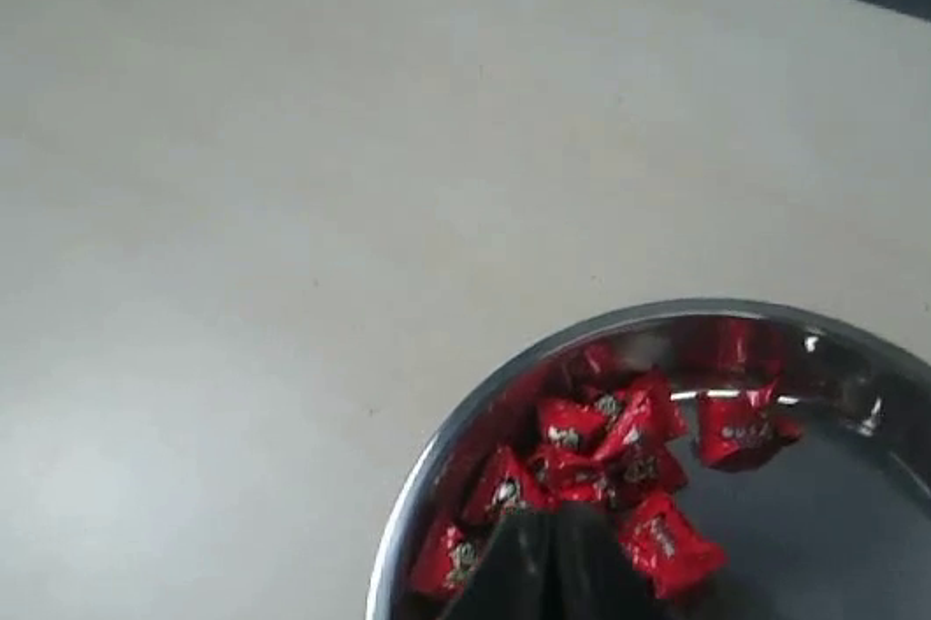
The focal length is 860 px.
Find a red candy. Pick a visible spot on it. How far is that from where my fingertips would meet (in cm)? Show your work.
Where the fingertips would meet: pixel (555, 571), depth ≈ 12.0 cm
Red candy: pixel (661, 545), depth ≈ 30.2 cm
Ahead = object depth - fingertip depth = 30.2 - 12.0 = 18.2 cm
Right of the fingertips ≈ 3.6 cm
Down from the fingertips ≈ 3.9 cm
Distance = √(ahead² + right² + down²) = √(18.2² + 3.6² + 3.9²) = 19.0 cm
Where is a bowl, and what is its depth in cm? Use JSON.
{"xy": [907, 589], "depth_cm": 30.6}
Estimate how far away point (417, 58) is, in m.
0.50
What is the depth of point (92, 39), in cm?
54.5
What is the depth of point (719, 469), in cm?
33.5
